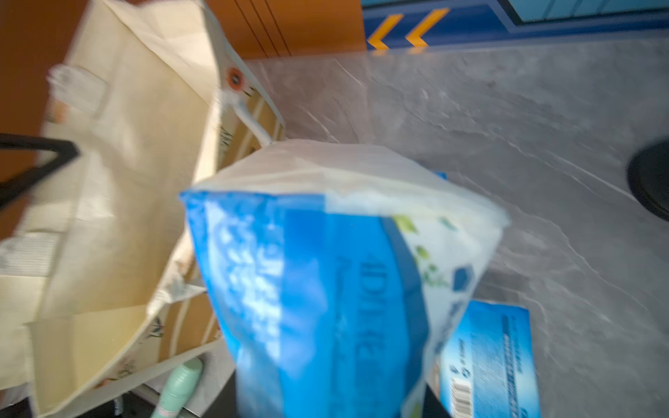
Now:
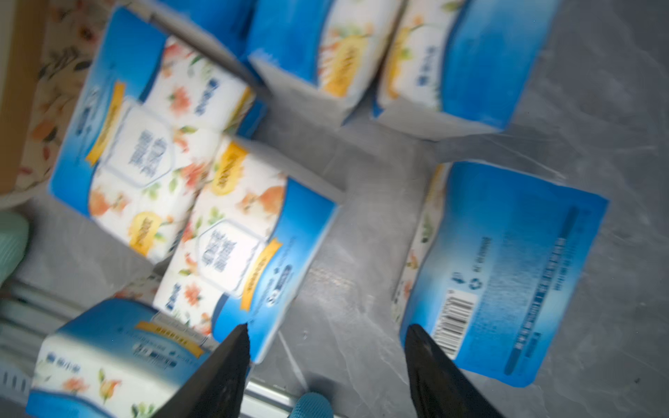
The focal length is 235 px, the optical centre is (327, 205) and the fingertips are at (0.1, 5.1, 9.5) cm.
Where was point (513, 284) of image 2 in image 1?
[490, 371]
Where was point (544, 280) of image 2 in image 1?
[508, 366]
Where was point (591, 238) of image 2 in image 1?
[526, 332]
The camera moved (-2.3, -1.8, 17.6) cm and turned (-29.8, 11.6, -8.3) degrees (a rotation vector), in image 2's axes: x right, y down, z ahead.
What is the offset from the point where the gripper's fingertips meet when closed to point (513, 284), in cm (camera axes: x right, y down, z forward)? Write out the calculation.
Match in image 1: (490, 371)
Lens distortion: small
Without the rotation = (490, 371) rotated by (29.8, -11.6, 8.3) degrees = (394, 233)
Shift in x = 394 - 513 = -119 px
Pixels from centre = 394 - 327 = 67 px
Depth = (focal length × move right - pixels from centre × move ahead) / shift = (235 × (-2.3) - 67 × 17.6) / (-119) = (-540.5 - 1179.2) / (-119) = -1719.7 / (-119) = 14.5 cm
Right of the camera ≈ 11.5 cm
Down from the camera ≈ 4.6 cm
Offset = (right, down, depth) - fingertips = (11.5, 4.6, 14.5) - (0.1, 5.1, 9.5) = (11.4, -0.5, 5.0) cm
Between the fingers? no
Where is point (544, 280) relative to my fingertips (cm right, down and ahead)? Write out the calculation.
Match in image 1: (508, 366)
Lens distortion: small
Without the rotation = (508, 366) rotated by (29.8, -11.6, 8.3) degrees = (408, 231)
Shift in x = 408 - 544 = -136 px
Pixels from centre = 408 - 327 = 81 px
Depth = (focal length × move right - pixels from centre × move ahead) / shift = (235 × (-2.3) - 81 × 17.6) / (-136) = (-540.5 - 1425.6) / (-136) = -1966.1 / (-136) = 14.5 cm
Right of the camera ≈ 13.4 cm
Down from the camera ≈ 4.4 cm
Offset = (right, down, depth) - fingertips = (13.4, 4.4, 14.5) - (0.1, 5.1, 9.5) = (13.3, -0.7, 5.0) cm
Between the fingers? no
